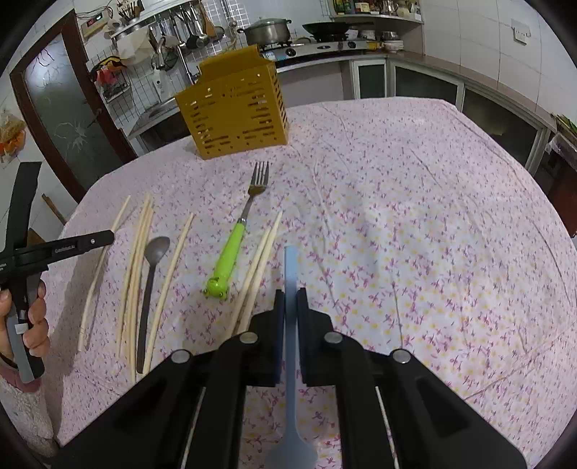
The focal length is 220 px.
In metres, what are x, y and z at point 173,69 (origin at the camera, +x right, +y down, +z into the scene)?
(-0.724, -1.050, 0.949)

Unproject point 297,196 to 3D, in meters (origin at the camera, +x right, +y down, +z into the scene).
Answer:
(0.009, -0.044, 0.243)

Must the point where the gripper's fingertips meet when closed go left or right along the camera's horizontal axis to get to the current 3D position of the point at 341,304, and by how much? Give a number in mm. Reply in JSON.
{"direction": "right", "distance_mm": 39}

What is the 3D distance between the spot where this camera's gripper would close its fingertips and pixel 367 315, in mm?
65

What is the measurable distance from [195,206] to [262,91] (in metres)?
0.18

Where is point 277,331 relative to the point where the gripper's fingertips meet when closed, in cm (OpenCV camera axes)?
(-0.6, 0.1, -4.8)

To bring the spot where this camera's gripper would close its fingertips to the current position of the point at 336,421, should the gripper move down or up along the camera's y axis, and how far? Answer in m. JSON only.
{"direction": "down", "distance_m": 0.086}

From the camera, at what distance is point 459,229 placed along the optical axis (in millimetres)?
172

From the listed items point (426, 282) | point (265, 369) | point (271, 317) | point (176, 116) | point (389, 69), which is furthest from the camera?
point (389, 69)

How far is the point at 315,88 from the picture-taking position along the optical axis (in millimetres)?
1044

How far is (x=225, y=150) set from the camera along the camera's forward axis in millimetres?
338

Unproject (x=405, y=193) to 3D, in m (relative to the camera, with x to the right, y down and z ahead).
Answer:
(0.126, -0.047, 0.214)

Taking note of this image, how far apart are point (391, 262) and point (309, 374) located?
13.8 centimetres

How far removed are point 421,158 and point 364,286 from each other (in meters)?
0.20

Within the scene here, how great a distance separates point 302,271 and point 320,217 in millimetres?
60

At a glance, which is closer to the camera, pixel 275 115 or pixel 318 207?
pixel 318 207

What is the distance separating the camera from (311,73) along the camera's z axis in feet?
3.14

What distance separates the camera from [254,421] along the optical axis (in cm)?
11.5

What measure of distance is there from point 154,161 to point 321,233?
0.43 meters

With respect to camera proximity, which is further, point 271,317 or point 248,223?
point 248,223

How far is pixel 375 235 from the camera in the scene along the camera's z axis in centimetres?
19.0

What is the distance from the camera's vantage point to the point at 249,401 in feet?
0.41

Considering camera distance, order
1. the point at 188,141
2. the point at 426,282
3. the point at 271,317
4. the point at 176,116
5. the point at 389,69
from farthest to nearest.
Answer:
the point at 389,69 > the point at 176,116 > the point at 188,141 > the point at 426,282 > the point at 271,317

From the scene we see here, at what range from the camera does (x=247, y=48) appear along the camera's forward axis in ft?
0.85

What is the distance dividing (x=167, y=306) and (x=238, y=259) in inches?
3.41

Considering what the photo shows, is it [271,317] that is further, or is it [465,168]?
[465,168]

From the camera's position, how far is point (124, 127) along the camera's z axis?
3.437 feet
